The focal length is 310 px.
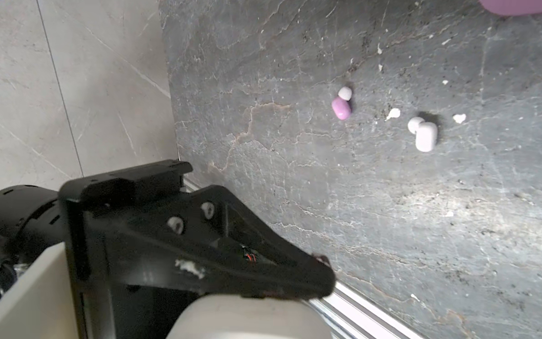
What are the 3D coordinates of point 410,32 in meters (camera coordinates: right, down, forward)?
(0.108, -0.098, 0.244)

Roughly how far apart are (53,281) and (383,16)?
10.82 inches

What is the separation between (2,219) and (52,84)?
50.3cm

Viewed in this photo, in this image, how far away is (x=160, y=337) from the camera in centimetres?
13.2

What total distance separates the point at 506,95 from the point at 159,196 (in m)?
0.223

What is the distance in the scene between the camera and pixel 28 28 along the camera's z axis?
0.533 meters

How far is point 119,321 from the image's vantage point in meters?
0.113

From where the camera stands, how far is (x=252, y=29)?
1.271ft

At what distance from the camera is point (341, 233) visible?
34.6cm

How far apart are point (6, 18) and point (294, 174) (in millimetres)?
533

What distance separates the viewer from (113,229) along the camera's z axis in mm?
104

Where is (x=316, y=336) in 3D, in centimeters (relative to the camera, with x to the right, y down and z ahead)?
(1.3, 4.6, 8.7)

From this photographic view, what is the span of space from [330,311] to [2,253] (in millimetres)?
345

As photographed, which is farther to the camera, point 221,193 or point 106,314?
point 221,193

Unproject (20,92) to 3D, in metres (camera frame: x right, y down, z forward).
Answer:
(-0.439, -0.124, 0.543)

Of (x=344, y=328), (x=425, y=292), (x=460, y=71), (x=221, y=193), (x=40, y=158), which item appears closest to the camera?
(x=221, y=193)

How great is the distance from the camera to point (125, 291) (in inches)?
4.48

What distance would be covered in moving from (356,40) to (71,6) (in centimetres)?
54.2

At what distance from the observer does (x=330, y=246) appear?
36.4cm

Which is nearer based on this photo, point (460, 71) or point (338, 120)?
point (460, 71)

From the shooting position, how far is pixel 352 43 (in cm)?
28.6

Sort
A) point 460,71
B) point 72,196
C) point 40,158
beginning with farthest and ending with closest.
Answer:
point 40,158
point 460,71
point 72,196

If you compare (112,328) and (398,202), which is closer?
(112,328)
